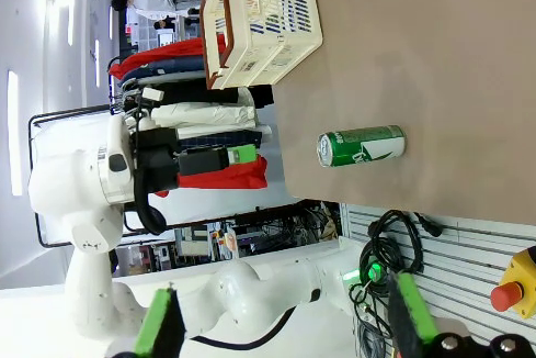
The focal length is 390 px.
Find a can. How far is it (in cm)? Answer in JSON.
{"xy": [361, 146], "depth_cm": 56.9}
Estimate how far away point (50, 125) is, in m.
2.458
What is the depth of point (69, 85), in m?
4.826
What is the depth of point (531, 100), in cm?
36.2
